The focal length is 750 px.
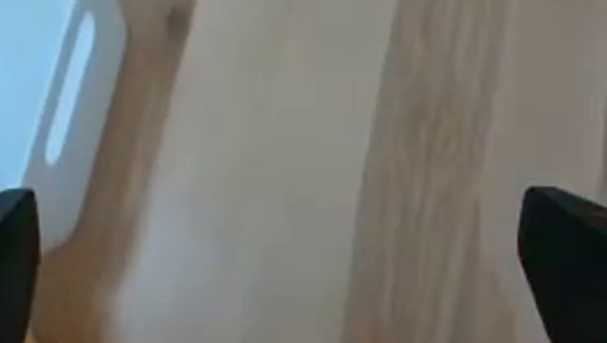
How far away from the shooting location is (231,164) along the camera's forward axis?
0.316 metres

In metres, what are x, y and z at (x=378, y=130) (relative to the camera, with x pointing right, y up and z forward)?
(0.030, 0.018, 0.318)

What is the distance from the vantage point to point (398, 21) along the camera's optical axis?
0.328m

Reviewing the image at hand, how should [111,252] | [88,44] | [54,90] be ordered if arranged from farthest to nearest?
1. [111,252]
2. [88,44]
3. [54,90]

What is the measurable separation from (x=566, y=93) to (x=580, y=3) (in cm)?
4.1

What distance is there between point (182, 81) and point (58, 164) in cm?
7.9

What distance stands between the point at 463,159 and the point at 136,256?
0.140m

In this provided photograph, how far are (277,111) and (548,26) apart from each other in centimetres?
12.1

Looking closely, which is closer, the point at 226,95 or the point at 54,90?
the point at 54,90

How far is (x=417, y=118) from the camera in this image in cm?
31.9

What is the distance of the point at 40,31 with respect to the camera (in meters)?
0.329

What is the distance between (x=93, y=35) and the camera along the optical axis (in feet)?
0.889

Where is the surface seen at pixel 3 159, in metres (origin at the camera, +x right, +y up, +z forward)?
(-0.133, 0.005, 0.317)

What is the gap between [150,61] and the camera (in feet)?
1.073

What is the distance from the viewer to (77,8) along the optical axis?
246 millimetres

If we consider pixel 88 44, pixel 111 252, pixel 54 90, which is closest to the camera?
pixel 54 90

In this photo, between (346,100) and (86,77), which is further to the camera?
(346,100)

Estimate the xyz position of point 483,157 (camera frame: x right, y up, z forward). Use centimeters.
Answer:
(7.2, 0.6, 31.5)

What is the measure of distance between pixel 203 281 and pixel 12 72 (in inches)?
5.10

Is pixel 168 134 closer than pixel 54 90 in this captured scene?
No

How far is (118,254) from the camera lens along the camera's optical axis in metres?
0.309

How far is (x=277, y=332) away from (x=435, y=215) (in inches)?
3.09

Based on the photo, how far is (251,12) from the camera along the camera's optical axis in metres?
0.331
